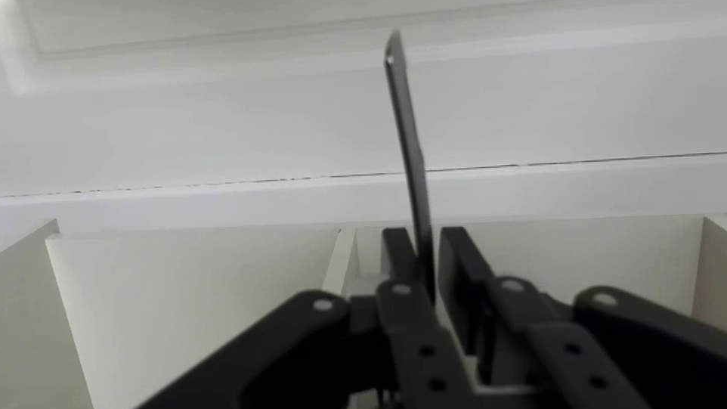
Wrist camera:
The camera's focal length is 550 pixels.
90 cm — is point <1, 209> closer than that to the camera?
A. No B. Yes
B.
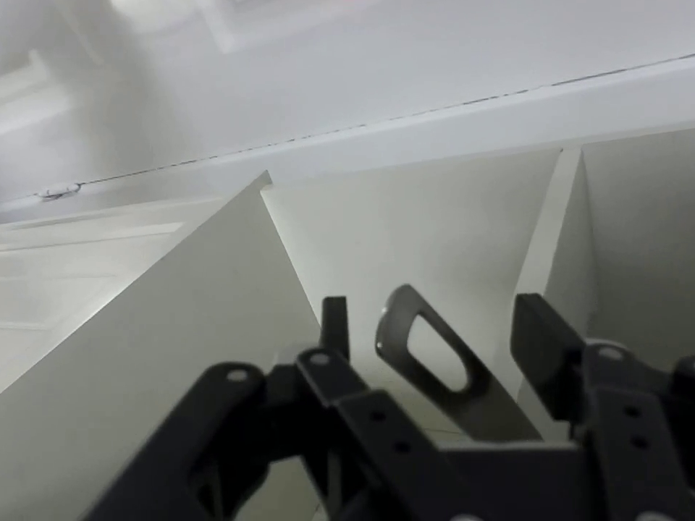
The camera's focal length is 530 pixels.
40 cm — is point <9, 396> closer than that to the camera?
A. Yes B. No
A.
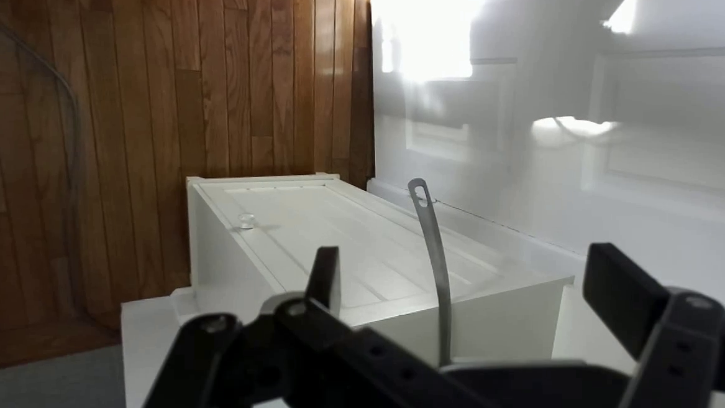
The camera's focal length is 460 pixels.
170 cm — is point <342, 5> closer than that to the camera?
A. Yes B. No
A.
